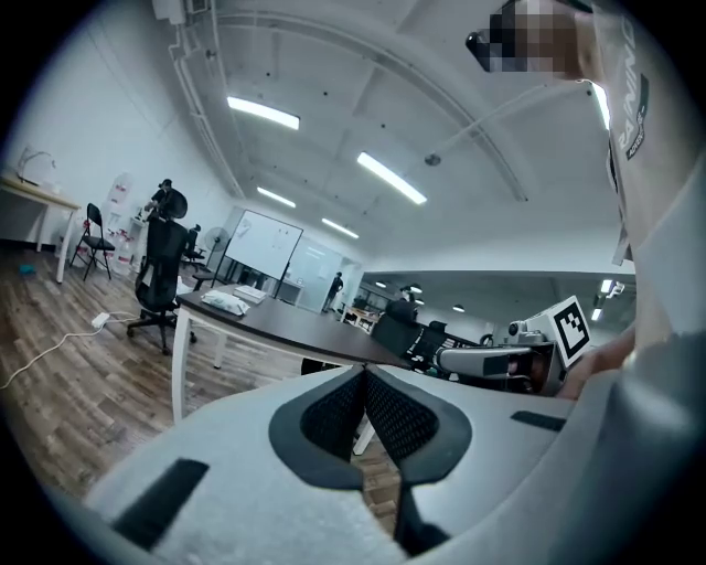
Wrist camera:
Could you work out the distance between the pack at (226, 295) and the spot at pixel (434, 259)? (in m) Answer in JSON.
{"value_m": 3.63}
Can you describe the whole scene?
A wide-angle view shows a bright office-like room with white walls, a wood-look floor and long ceiling lights. A dark-topped table with pale packages on it stands near the middle, with chairs and a whiteboard beyond it. Gripper jaws fill the foreground, and a person with a blurred-out face is at the upper right.
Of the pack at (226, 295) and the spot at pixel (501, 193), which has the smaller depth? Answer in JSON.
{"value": "pack at (226, 295)"}
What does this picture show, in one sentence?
It shows a fisheye view past a gripper into a white-walled workroom with a table, chairs and a whiteboard.
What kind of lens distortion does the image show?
It has strong fisheye distortion with dark, rounded corners.
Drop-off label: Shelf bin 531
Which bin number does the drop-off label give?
Bin 531
